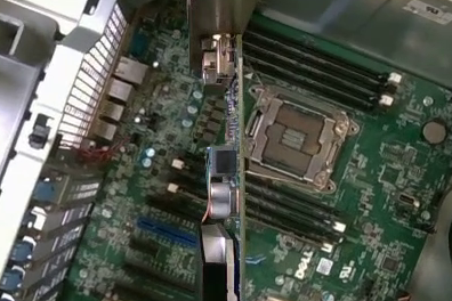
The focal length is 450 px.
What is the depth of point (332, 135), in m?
0.391
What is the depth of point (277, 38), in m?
0.391
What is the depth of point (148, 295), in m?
0.395
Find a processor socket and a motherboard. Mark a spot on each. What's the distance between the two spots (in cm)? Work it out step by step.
Processor socket: at (298, 133), depth ≈ 39.4 cm
Motherboard: at (354, 139), depth ≈ 39.4 cm
Gap across the image ≈ 4.9 cm
Depth gap = 39.4 - 39.4 = 0.0 cm
Total distance = √(gap across the image² + depth gap²) = √(4.9² + 0.0²) = 4.9 cm
